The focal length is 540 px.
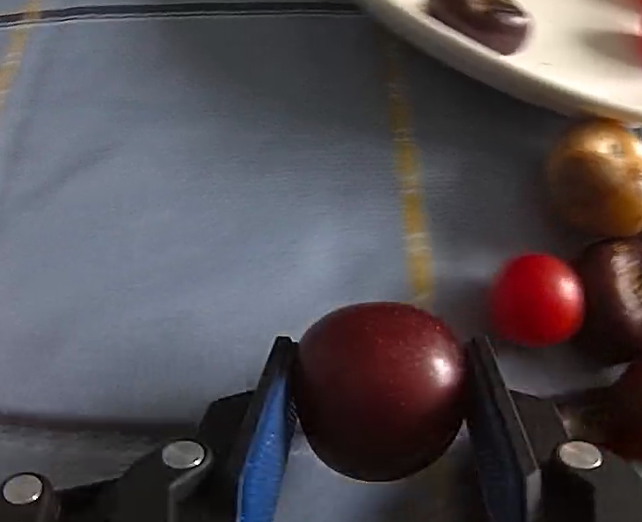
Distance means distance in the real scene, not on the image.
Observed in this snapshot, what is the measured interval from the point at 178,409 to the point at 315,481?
0.136 ft

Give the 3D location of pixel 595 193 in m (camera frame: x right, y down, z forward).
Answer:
(0.085, -0.020, 0.152)

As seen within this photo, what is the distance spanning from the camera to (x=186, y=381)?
146mm

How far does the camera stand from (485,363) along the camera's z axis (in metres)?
0.107

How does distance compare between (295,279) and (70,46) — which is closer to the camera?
(295,279)

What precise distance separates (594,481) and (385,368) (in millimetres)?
47

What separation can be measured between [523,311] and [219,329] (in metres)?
0.086

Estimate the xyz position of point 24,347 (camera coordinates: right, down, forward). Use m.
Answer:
(-0.089, 0.027, 0.144)

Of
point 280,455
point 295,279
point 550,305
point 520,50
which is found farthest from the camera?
point 520,50

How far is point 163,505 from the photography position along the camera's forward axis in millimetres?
71

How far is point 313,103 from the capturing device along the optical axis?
188 millimetres

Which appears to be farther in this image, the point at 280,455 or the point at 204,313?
the point at 204,313

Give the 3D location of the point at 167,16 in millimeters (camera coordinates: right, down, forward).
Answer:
(-65, -98, 200)

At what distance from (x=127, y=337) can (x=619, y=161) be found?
0.527 ft

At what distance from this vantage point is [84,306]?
0.496 ft

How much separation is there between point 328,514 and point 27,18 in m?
0.223

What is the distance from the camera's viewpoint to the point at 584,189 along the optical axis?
0.505 feet

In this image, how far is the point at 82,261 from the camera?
15.6cm

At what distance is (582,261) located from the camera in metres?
0.156

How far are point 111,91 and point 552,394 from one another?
0.601 feet

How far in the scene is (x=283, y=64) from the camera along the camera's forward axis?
0.636ft

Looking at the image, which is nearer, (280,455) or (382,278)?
(280,455)

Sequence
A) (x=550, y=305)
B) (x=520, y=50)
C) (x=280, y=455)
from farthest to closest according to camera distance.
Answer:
(x=520, y=50), (x=550, y=305), (x=280, y=455)
